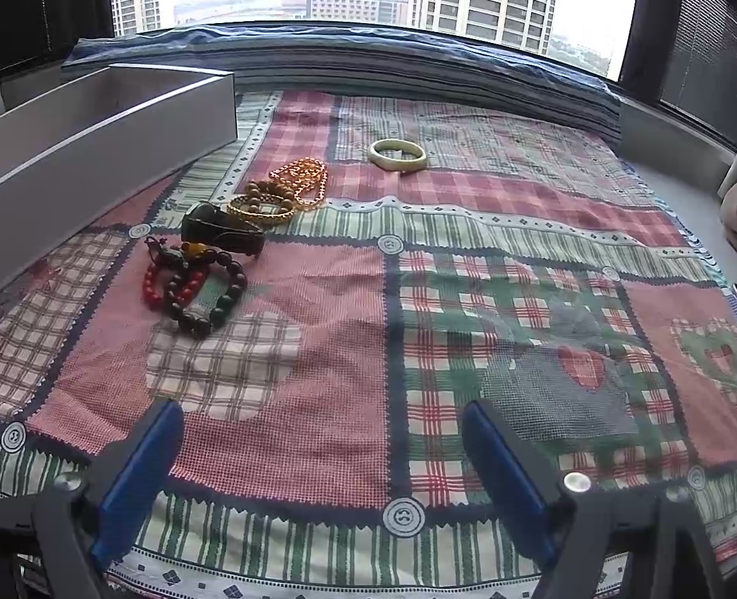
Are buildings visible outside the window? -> Yes, there are tall buildings outside.
how far away is the long white box located at (x=72, y=180) from the camera in this shot -> 29.3 cm or so.
Find the depth of pixel (x=440, y=473). -> Approximately 21.4 cm.
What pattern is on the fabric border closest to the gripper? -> Green and white stripes
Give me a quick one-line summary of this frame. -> A two-fingered gripper faces a patchwork-covered surface by a window, with bracelets, beads, a pale bangle and a white box on it.
